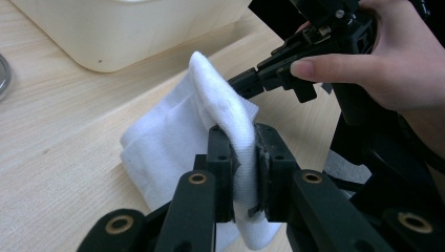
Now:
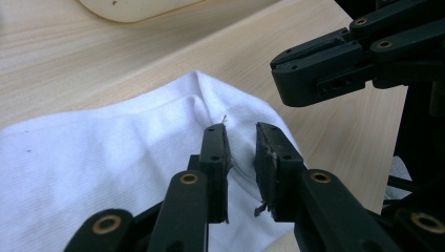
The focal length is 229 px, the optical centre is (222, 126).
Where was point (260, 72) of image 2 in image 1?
hidden
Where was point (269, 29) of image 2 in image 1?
[223, 67]
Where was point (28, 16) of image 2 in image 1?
[37, 73]
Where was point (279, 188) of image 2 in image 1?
on the gripper
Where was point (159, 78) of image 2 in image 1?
[134, 112]
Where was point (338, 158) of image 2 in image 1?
hidden
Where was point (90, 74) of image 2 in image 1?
[83, 112]
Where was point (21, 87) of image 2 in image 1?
[35, 125]
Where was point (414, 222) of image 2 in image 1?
on the gripper
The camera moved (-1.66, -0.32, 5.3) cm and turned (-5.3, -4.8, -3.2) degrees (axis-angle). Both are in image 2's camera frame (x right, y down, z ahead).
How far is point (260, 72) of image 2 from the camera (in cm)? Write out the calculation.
In image 1: hidden, so can't triangulate
Depth by eye ≈ 19.1 cm
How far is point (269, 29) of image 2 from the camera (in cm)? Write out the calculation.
In image 1: (223, 67)
Lens distortion: small
Without the rotation = (223, 67) rotated by (5.3, 4.8, 3.2) degrees = (247, 44)
Shift in x = 247 - 269 = -22 px
Pixels from centre = 247 - 222 = 25 px
Depth = (focal length × move right - pixels from centre × move ahead) / shift = (229 × (-1.66) - 25 × 5.3) / (-22) = (-380.14 - 132.5) / (-22) = -512.64 / (-22) = 23.3 cm
